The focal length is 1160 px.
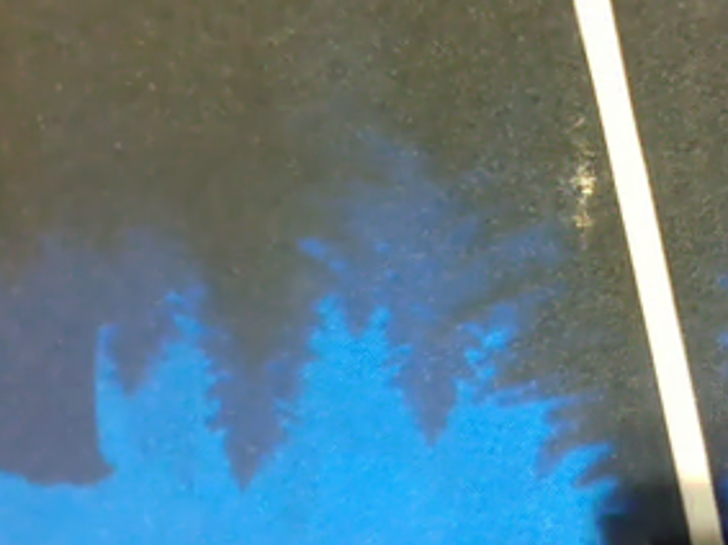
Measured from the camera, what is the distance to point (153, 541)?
9.68 inches

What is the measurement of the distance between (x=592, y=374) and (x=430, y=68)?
7.0cm

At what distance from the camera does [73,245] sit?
0.254 m

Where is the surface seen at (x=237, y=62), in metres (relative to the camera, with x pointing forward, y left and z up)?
(0.247, 0.026, 0.044)

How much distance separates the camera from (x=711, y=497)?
220 millimetres

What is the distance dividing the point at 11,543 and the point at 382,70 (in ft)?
0.406

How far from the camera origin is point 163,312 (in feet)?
0.815

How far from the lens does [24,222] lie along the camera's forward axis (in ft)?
0.841

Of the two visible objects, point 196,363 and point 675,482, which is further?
point 196,363

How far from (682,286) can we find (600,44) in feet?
0.169

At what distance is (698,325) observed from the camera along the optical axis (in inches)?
8.76

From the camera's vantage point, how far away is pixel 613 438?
22.5cm

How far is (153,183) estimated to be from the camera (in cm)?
25.0

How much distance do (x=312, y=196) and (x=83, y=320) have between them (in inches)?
2.14

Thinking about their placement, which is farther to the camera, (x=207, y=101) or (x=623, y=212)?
(x=207, y=101)

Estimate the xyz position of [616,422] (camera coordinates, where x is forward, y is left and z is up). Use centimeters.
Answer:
(22.5, -4.9, -3.0)

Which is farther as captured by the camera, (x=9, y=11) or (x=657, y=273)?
(x=9, y=11)

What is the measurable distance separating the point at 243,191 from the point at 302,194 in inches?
0.49

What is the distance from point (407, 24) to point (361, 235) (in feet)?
0.145

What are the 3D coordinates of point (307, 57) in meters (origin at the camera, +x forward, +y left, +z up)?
(0.244, 0.011, 0.044)

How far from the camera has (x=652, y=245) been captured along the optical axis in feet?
0.740
